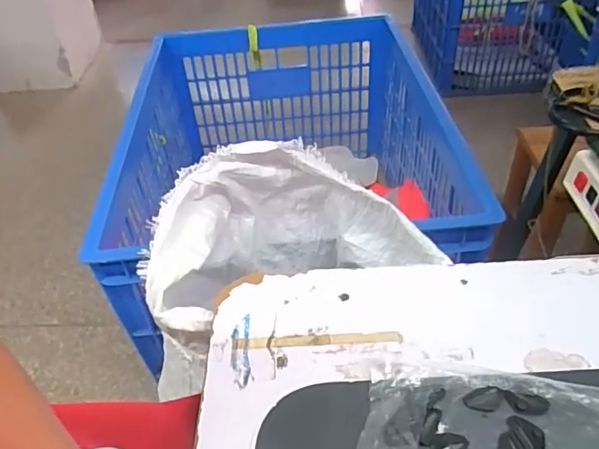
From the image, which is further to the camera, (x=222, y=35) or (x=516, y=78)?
(x=516, y=78)

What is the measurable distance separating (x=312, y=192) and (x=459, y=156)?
14.24 inches

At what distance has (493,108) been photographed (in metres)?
1.840

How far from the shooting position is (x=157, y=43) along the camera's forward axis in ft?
3.916

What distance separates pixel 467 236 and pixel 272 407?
1.582 feet

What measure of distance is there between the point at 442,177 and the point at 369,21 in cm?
55.3

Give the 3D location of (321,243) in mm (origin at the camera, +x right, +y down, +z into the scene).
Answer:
(31, 27, 721)

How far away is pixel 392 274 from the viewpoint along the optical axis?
445mm

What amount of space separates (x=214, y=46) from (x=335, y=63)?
31.9cm

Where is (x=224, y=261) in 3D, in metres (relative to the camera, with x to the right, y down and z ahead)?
(-0.103, 0.051, 0.691)

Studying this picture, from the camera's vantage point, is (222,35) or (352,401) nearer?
(352,401)

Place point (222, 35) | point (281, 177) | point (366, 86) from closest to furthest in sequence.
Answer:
point (281, 177) < point (222, 35) < point (366, 86)

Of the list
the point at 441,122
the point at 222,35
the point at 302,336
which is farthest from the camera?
the point at 222,35

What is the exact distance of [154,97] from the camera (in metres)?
1.107

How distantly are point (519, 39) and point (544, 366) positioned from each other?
6.521 feet

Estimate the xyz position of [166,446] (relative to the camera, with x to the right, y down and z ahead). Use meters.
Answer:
(-0.102, 0.171, 0.387)

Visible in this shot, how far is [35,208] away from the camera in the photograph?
1688 mm

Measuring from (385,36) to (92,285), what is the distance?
1.013 meters

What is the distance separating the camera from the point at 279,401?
1.200ft

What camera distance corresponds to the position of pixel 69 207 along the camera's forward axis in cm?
167.0

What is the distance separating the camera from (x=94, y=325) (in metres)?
1.293

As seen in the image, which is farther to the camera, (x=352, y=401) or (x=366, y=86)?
(x=366, y=86)

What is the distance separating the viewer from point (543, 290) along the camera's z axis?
0.425 meters
